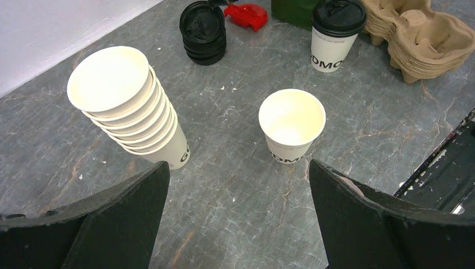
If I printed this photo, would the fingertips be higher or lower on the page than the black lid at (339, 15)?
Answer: lower
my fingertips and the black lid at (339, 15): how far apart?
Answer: approximately 36.4 cm
